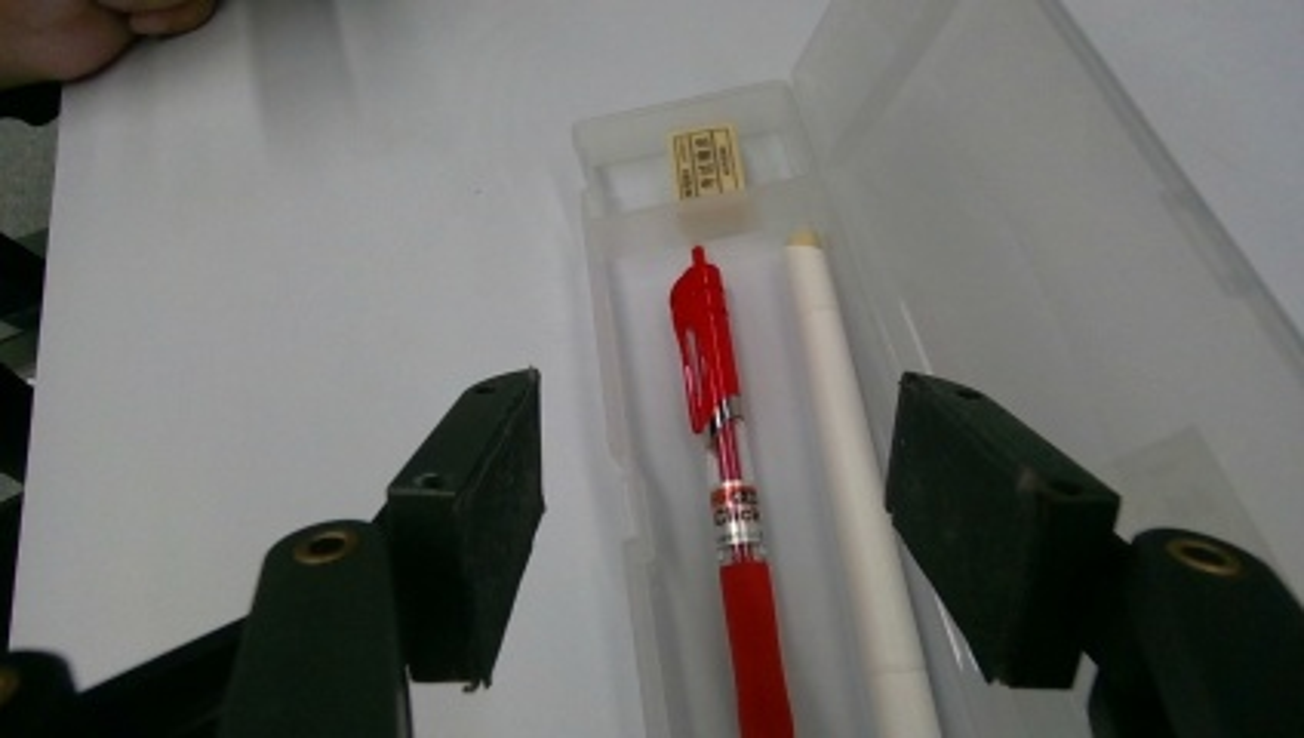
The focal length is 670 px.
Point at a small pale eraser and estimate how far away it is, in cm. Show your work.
Position in the image: (702, 146)
Opposite edges: (674, 166), (738, 156)
Span in pixels = √((738 − 674)² + (166 − 156)²) = 65 px
True span ≈ 2.0 cm
Distance = focal length × true span ÷ span in pixels = 670 × 2.0 ÷ 65 = 20.6 cm
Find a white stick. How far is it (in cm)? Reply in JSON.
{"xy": [893, 665], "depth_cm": 14.0}
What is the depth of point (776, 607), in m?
0.16
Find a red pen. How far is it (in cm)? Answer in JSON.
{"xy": [699, 312], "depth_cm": 18.8}
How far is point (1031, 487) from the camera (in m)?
0.07
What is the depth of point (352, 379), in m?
0.21
